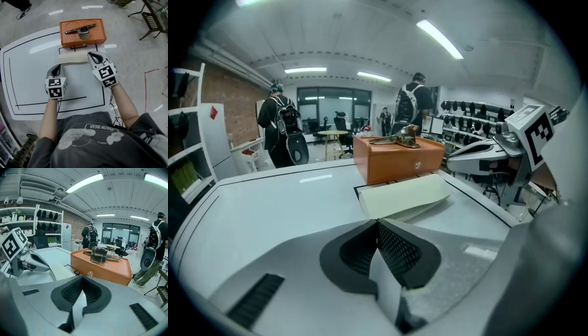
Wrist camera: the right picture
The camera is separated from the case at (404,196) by 142 millimetres.
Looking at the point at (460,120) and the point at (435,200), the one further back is the point at (460,120).
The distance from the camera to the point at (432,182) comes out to 174 millimetres.
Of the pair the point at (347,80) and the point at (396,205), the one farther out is the point at (347,80).
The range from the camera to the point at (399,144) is 242 millimetres.
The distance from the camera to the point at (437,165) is 280 millimetres.
